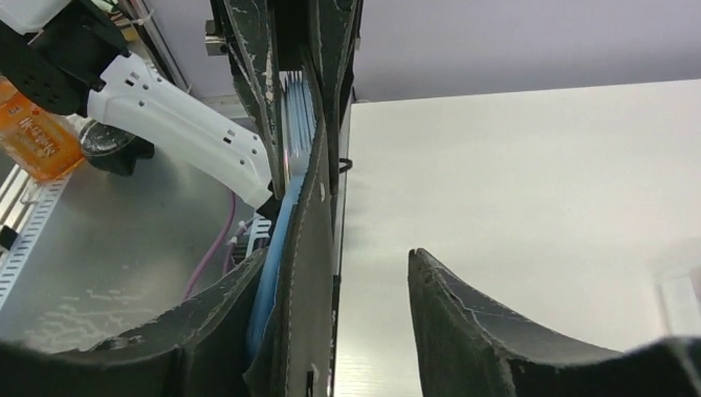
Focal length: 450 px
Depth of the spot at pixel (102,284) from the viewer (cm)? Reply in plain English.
The camera sees the spot at pixel (102,284) at a depth of 60.5 cm.
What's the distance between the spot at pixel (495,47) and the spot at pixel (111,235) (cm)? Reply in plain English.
The straight-line distance between the spot at pixel (495,47) and the spot at pixel (111,235) is 64.5 cm.
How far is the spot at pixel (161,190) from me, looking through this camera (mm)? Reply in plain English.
From where the picture was taken, the spot at pixel (161,190) is about 696 mm away.
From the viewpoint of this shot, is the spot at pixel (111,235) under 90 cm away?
Yes
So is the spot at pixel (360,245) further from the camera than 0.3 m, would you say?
Yes
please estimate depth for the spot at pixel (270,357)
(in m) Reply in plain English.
The spot at pixel (270,357) has a depth from the camera of 0.106 m.
